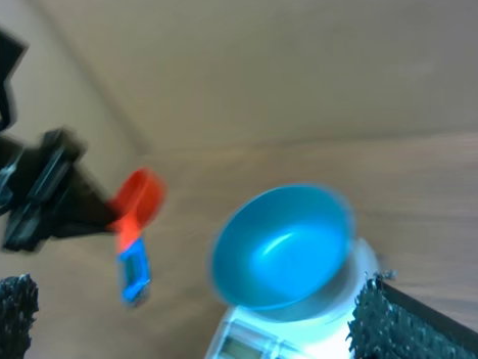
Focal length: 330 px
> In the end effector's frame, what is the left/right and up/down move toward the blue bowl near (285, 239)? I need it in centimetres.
right by 11.2 centimetres; down by 19.2 centimetres
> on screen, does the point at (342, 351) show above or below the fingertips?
below
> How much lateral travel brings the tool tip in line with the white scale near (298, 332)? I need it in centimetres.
right by 10.7 centimetres
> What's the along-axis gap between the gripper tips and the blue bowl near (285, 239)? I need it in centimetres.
29.3 centimetres
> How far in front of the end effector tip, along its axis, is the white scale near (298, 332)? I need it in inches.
7.2 inches
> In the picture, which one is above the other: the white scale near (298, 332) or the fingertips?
the fingertips
